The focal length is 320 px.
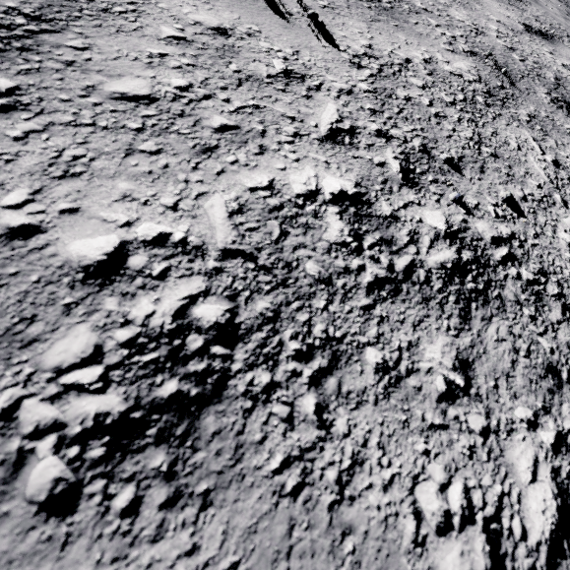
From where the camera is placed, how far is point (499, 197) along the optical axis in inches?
41.1

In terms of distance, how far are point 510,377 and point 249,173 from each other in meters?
0.71

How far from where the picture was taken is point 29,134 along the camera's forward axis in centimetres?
59

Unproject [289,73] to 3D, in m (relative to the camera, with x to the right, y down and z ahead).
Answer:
(0.02, -0.69, 1.03)

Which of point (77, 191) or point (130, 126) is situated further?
point (130, 126)

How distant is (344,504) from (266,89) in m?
1.02

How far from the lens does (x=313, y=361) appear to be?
0.53 m

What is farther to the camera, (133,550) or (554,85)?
(554,85)

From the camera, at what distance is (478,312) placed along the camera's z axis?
716mm

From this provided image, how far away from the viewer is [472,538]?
45 cm

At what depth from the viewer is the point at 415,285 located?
2.29ft

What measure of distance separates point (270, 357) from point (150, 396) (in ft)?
0.59

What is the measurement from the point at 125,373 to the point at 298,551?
318mm

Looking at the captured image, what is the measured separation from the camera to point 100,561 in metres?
0.33

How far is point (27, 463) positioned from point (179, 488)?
0.56 feet

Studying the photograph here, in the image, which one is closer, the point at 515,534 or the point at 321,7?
the point at 515,534

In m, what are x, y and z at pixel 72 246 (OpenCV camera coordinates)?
(-0.34, -0.06, 0.50)

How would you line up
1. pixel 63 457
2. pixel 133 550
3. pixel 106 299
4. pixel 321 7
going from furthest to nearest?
1. pixel 321 7
2. pixel 106 299
3. pixel 63 457
4. pixel 133 550

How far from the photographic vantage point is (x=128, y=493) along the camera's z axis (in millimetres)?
366

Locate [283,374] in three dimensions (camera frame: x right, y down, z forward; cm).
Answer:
(0, 14, 50)

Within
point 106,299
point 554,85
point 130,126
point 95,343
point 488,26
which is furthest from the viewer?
point 488,26

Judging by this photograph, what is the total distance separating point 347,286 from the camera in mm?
634

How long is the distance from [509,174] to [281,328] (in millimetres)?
1150
